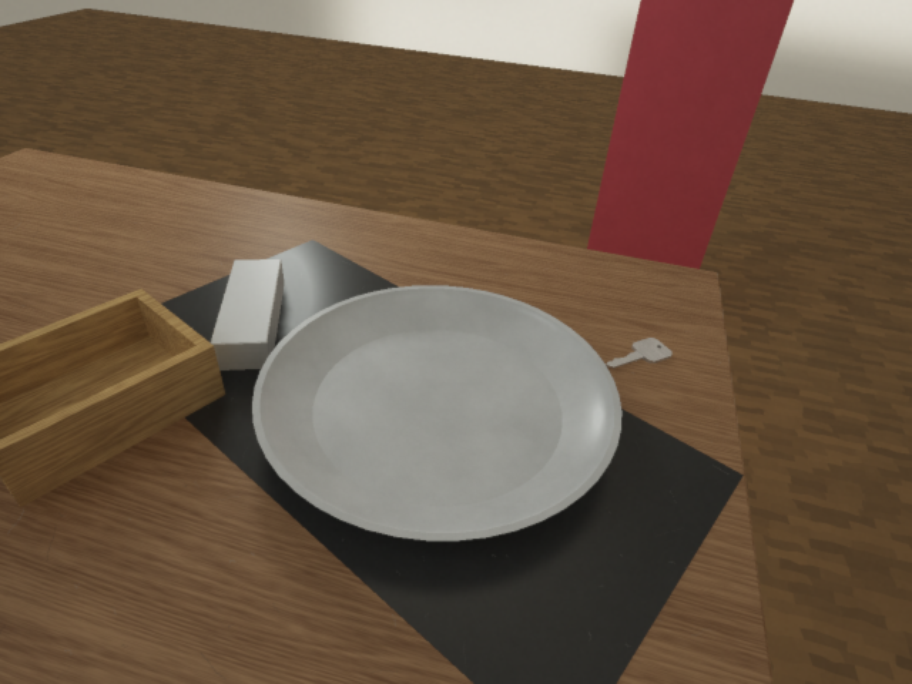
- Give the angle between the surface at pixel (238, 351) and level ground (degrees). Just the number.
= 89
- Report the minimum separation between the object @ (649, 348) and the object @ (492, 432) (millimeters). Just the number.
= 30
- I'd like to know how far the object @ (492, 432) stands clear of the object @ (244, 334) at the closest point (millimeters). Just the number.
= 8
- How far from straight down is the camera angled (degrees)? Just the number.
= 52
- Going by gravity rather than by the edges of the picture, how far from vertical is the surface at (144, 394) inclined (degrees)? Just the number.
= 0
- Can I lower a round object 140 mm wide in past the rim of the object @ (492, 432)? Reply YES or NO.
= YES
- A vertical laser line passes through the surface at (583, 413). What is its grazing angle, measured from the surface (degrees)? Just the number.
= 63
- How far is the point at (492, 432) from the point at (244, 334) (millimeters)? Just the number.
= 192
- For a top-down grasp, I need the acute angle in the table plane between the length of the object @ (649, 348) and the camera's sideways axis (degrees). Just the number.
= 28
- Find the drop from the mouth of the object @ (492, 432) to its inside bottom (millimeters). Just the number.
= 19
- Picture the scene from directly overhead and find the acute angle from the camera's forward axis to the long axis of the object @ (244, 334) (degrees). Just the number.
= 10
